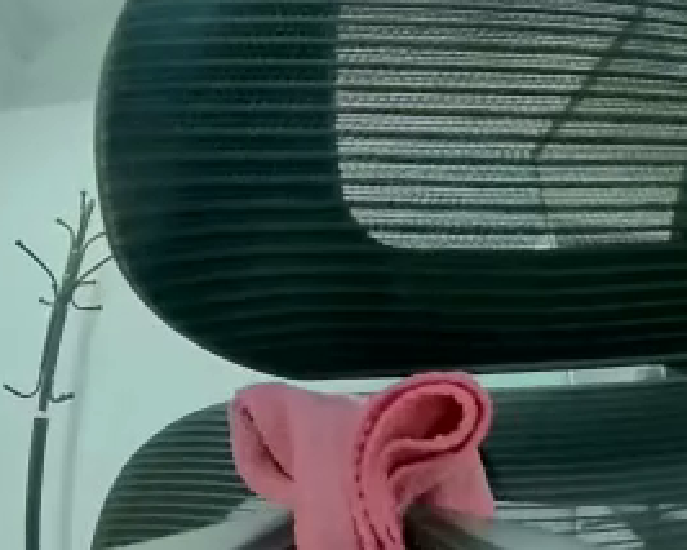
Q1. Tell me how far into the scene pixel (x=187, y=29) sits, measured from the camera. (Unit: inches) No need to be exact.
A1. 3 in.

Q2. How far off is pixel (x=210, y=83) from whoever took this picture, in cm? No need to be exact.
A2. 8 cm.

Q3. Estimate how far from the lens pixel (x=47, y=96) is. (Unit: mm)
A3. 1888 mm.

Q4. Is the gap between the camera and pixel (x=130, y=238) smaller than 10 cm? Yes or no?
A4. Yes.

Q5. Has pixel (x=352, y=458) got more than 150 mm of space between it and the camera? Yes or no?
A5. No.

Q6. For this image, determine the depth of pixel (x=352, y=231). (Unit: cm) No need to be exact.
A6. 9 cm.

